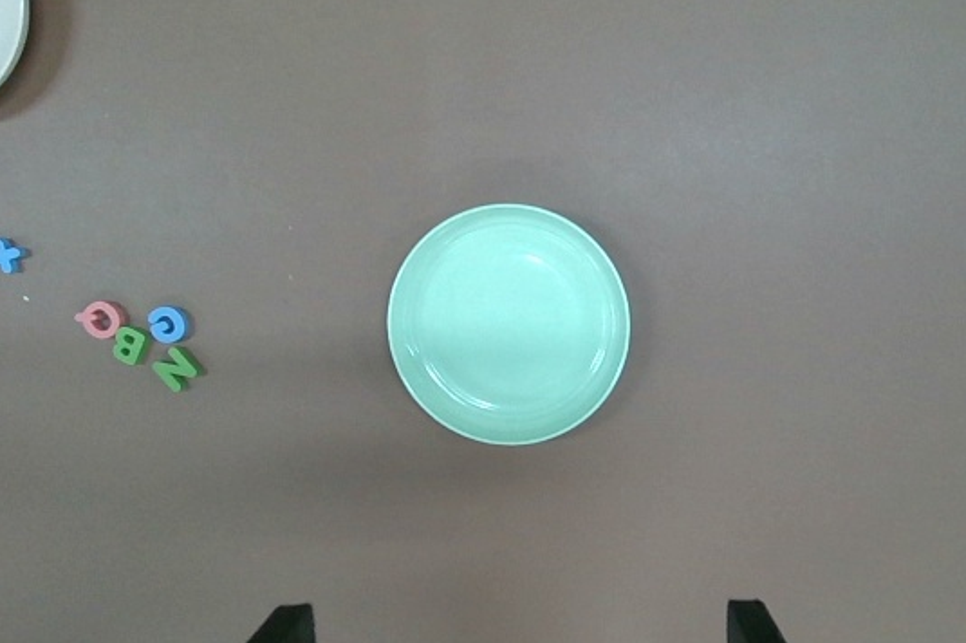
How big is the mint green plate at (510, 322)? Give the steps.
True span ≈ 19.8 cm
Edge pixels: (387, 324), (629, 324)
Span in the image = 629 − 387 = 242 px
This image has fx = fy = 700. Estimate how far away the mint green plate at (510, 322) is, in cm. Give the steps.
Distance = focal length × true span ÷ span in the image = 700 × 19.8 ÷ 242 = 57.3 cm
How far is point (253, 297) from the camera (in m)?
0.598
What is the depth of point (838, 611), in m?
0.630
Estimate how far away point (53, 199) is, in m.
0.589
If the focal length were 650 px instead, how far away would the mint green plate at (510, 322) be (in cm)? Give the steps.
Distance = focal length × true span ÷ span in the image = 650 × 19.8 ÷ 242 = 53.2 cm
